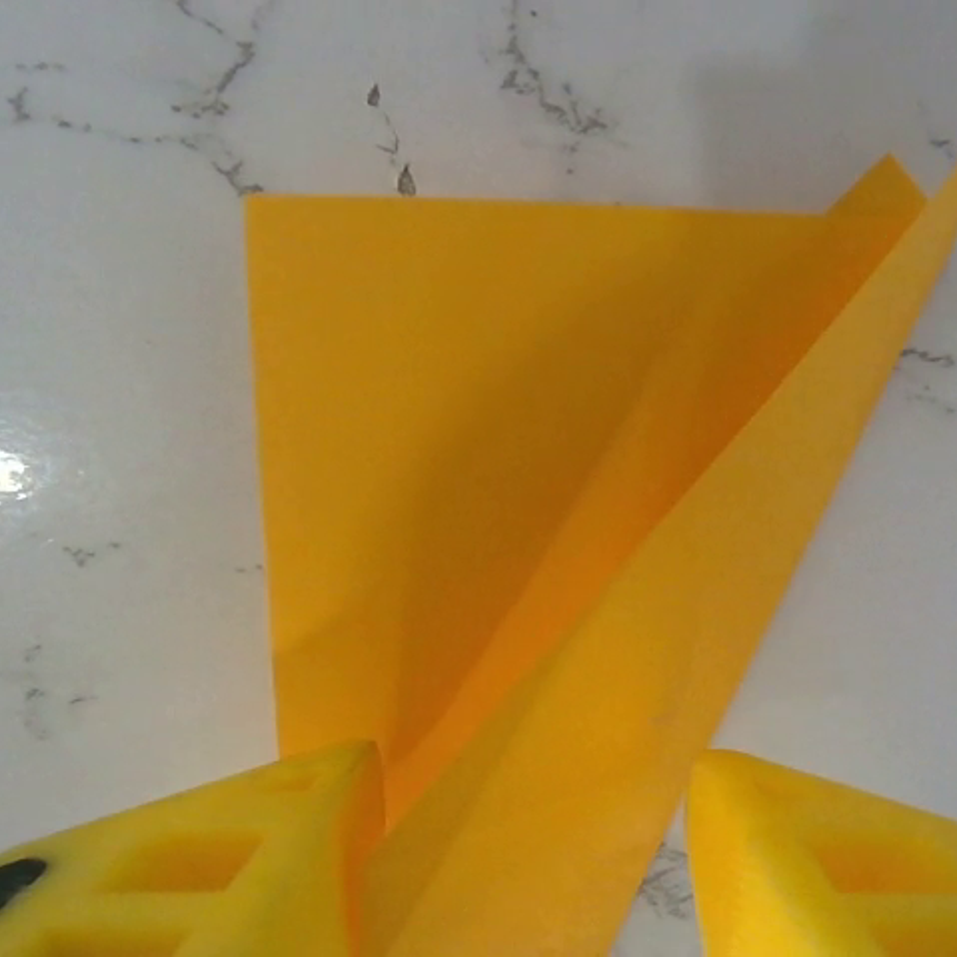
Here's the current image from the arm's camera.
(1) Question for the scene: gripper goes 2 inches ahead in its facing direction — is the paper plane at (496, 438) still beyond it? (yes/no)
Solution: no
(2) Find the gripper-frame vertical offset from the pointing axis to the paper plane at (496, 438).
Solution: up: 1.4 inches
